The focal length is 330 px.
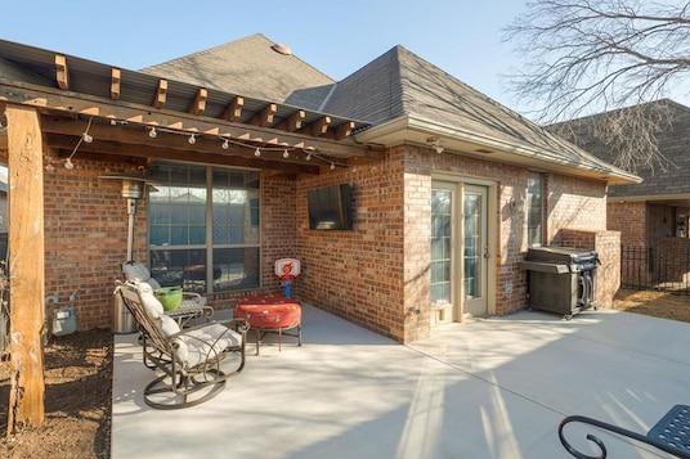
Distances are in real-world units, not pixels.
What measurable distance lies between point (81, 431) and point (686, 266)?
57.1 ft

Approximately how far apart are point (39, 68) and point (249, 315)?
11.3 feet

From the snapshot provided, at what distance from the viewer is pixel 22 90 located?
2801mm

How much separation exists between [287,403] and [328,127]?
3.49 metres

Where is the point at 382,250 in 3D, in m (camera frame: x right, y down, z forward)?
(0.57, 0.32, 5.20)

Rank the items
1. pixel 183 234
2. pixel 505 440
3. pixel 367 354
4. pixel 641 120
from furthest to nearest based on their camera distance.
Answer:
pixel 641 120, pixel 183 234, pixel 367 354, pixel 505 440

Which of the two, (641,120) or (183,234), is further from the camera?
(641,120)

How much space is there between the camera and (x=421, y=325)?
5.09 meters

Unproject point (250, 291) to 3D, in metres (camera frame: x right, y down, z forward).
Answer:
(-1.97, 1.28, 6.79)

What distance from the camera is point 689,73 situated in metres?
7.28

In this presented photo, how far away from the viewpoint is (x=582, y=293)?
6.56 metres

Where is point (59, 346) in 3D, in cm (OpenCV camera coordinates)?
(-404, 166, 449)

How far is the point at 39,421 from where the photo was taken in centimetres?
274

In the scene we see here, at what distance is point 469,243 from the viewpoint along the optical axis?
6287mm

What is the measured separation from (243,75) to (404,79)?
3370 mm

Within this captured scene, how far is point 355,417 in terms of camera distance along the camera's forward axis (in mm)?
2976

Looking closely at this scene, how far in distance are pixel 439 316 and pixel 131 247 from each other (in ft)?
17.1

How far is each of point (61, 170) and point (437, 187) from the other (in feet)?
19.6

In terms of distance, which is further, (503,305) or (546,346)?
(503,305)

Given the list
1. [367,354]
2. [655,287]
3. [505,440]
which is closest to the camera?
[505,440]

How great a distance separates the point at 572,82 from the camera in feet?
27.3

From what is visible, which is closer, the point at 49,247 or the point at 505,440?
the point at 505,440

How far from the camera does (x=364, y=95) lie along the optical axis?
6320mm
